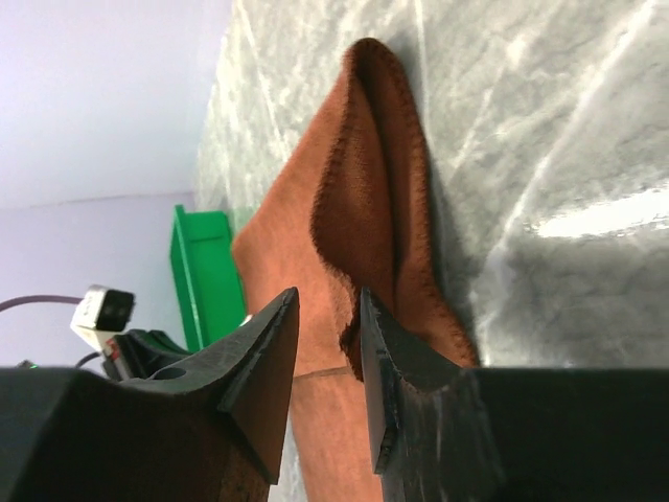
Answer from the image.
the surface at column 218, row 49 distance from viewpoint	421 mm
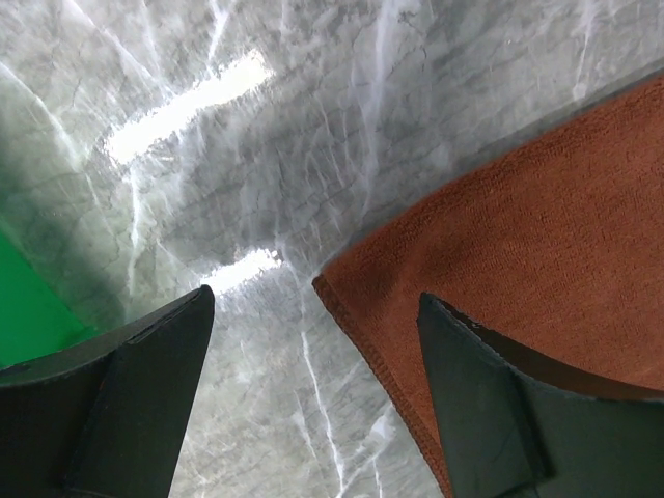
the surface at column 386, row 38 distance from viewpoint	135 mm
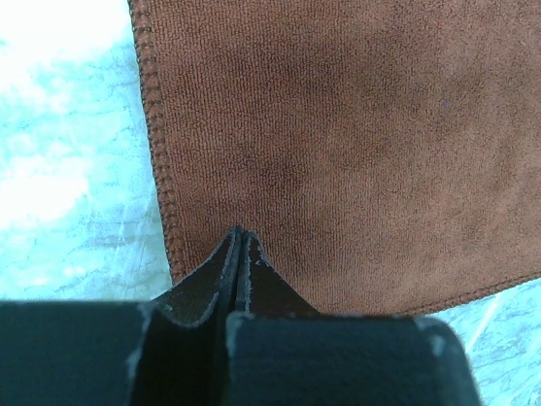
the surface at column 172, row 40 distance from viewpoint	120 mm
